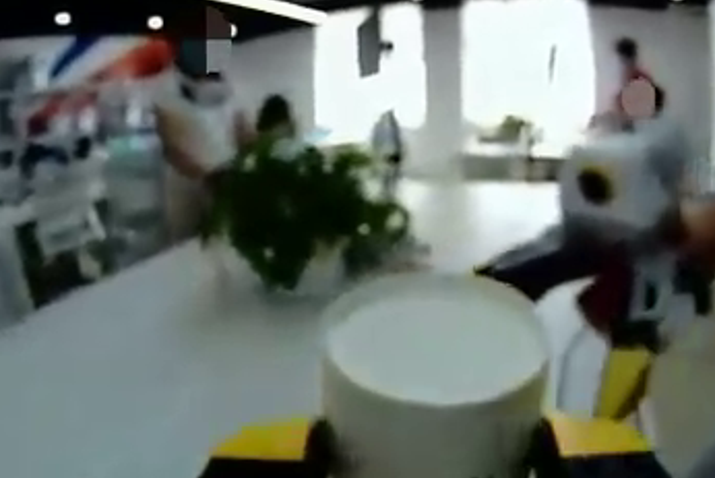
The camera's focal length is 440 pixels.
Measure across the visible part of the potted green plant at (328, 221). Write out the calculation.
Actual size ≈ 37.8 cm
Edges: (210, 204), (407, 233)
Apparent size = √((407 - 210)² + (233 - 204)²) = 199 px
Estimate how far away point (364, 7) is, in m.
5.469
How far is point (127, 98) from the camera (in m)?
4.355
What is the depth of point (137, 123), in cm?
440.0
